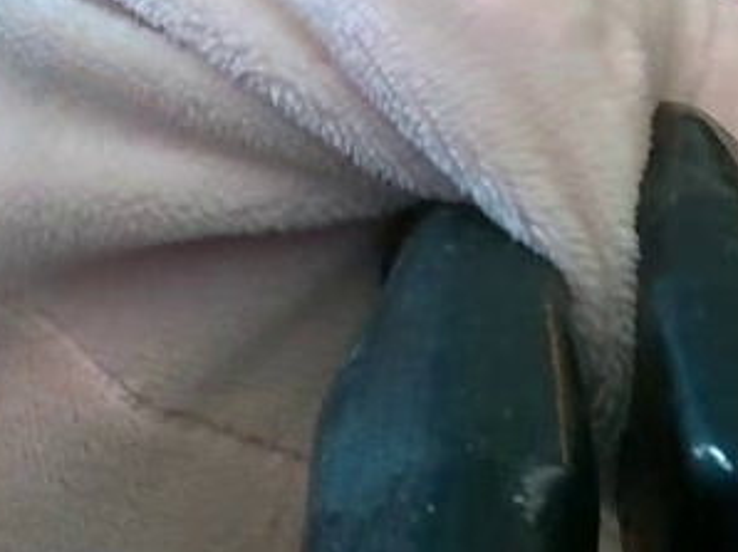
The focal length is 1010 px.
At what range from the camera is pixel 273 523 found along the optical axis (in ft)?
0.299

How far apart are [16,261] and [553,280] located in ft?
0.157

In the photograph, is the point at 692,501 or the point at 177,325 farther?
the point at 177,325

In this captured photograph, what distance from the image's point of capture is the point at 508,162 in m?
0.068

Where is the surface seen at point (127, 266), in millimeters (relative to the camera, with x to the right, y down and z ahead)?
(-21, -1, 88)

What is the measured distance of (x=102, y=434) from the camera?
0.290 ft

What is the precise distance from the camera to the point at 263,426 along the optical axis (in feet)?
0.297

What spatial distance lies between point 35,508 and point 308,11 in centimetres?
4.8

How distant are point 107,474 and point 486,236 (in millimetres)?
41

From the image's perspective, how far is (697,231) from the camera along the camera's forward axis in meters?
0.066

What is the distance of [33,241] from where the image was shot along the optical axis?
8.6 cm

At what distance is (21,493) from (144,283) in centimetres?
2.0

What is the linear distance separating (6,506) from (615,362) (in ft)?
0.173

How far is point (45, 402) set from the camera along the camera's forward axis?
3.46 inches

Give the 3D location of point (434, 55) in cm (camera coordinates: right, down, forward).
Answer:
(0.5, -1.7, 7.3)

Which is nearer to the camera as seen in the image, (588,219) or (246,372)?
(588,219)

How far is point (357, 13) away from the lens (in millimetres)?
76

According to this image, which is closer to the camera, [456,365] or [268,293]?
[456,365]

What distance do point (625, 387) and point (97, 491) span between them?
4.7cm

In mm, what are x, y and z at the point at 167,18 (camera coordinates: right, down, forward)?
(-17, -22, 82)

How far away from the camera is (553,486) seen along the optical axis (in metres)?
0.057
